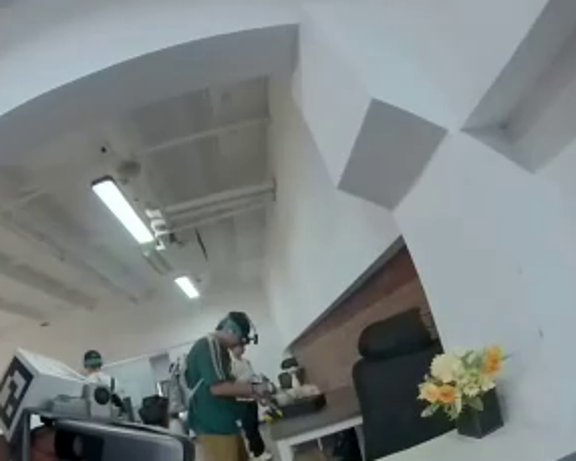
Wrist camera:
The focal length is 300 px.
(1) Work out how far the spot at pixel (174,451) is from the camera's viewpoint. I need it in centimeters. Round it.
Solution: 15 cm
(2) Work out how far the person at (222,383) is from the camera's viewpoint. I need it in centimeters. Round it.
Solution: 165 cm
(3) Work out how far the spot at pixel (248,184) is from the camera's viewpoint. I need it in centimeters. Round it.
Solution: 345 cm
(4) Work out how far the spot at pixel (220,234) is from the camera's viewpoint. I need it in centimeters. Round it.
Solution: 405 cm
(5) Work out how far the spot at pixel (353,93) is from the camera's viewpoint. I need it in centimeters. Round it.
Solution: 87 cm
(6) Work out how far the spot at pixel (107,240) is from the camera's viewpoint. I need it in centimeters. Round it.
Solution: 363 cm
